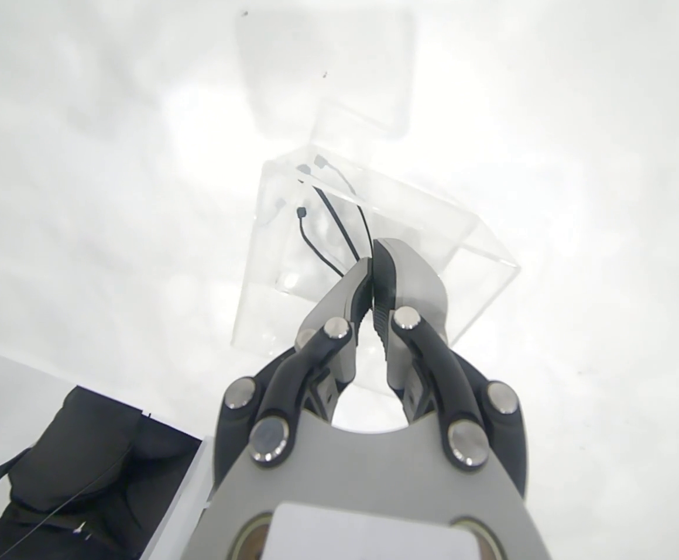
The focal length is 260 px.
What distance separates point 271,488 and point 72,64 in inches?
6.91

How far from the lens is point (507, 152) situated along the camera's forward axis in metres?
0.100

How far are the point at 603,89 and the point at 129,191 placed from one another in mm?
220

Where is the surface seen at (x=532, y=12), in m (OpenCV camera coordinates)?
(0.066, -0.092, 0.074)

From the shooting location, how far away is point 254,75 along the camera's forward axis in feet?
0.340

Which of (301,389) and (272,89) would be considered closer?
(301,389)

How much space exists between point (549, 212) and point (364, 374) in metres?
0.161

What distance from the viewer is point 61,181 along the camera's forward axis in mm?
151

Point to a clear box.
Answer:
(489, 258)

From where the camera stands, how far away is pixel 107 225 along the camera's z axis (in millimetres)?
163

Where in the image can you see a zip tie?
(339, 230)

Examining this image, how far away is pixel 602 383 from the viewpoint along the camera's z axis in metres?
0.165

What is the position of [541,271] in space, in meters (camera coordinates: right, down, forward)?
(0.110, -0.004, 0.128)

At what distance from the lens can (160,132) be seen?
0.126 metres

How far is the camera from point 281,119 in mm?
111

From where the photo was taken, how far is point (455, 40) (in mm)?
83

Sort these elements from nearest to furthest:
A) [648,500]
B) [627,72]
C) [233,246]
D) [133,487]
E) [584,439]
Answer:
1. [627,72]
2. [233,246]
3. [584,439]
4. [648,500]
5. [133,487]

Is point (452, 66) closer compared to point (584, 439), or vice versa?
point (452, 66)

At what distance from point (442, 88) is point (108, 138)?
155 mm
